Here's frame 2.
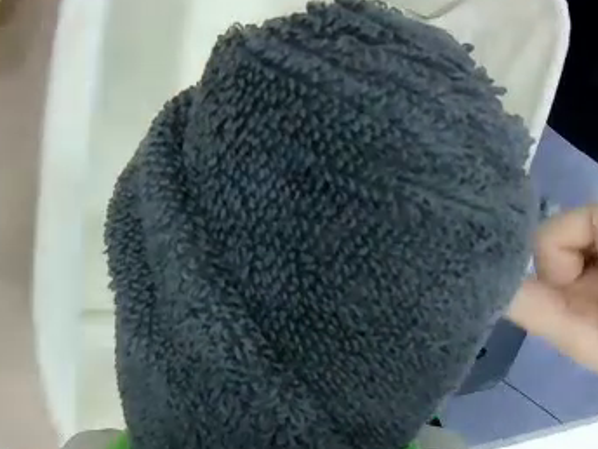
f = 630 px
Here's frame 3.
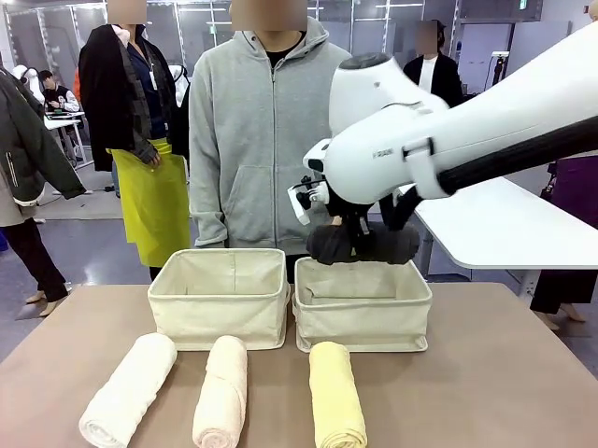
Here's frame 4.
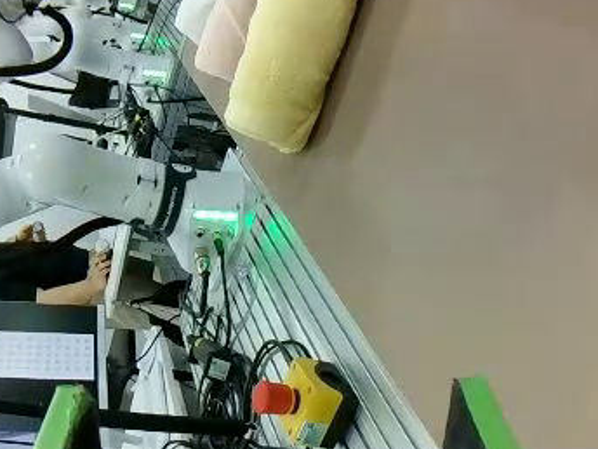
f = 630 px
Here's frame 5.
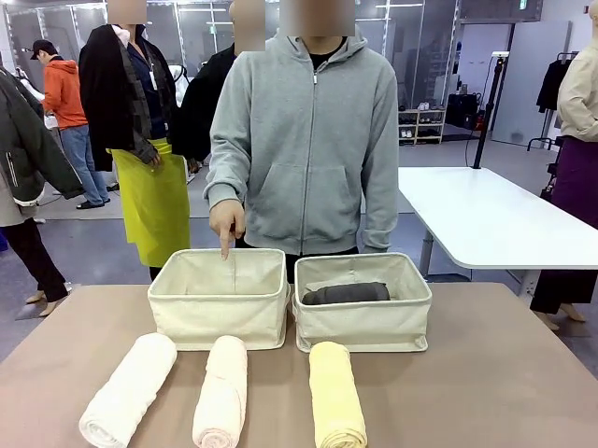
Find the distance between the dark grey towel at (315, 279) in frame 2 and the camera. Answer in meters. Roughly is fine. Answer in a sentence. The camera is 0.09 m from the dark grey towel at (315, 279) in frame 2.
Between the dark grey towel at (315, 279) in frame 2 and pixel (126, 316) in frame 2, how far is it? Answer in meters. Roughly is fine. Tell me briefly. Roughly 0.03 m in a straight line.
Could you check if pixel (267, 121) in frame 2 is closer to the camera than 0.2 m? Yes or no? yes
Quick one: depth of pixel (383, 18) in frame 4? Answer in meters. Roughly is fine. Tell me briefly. Roughly 0.48 m from the viewpoint.
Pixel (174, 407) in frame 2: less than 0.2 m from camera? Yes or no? yes
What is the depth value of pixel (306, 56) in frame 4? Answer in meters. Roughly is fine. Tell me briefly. 0.50 m from the camera.
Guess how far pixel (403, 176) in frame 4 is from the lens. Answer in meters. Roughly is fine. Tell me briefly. Looks like 0.41 m.
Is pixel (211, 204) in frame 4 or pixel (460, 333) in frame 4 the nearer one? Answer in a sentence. Pixel (460, 333) in frame 4 is closer to the camera.
